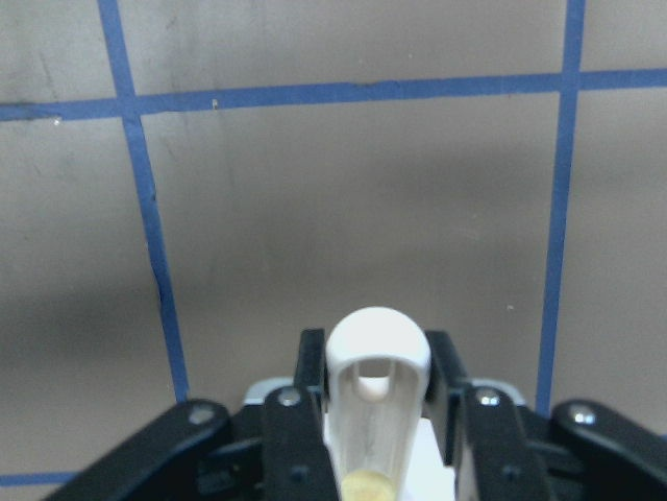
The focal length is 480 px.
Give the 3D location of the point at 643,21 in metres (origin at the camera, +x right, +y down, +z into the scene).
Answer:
(0.161, -0.119, 0.252)

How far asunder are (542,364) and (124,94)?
0.967ft

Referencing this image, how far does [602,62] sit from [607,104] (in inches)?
0.89

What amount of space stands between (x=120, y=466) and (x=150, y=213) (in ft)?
0.68

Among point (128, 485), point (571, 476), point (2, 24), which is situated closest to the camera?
point (128, 485)

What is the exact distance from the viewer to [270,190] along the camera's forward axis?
0.27 metres

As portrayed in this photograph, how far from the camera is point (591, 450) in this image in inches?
3.80

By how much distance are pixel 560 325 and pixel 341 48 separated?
0.690ft

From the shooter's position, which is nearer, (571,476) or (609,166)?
(571,476)

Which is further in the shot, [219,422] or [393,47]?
[393,47]

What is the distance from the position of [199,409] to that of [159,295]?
0.662 feet

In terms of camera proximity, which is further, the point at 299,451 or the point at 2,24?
the point at 2,24

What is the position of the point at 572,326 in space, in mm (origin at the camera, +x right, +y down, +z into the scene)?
(147, 48, 301)

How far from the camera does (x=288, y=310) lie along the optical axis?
0.962 ft

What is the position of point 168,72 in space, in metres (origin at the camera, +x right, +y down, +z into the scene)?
(-0.089, -0.092, 0.253)

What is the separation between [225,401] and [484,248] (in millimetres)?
188

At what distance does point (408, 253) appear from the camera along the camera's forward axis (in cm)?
28.5

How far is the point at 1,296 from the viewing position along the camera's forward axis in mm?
285

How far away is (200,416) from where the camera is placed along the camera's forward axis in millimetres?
100

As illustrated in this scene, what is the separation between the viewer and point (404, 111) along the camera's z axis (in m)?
0.26

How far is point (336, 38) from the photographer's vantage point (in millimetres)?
251

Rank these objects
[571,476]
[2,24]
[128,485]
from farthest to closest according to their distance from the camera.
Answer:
[2,24] → [571,476] → [128,485]

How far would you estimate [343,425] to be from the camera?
15.9 centimetres
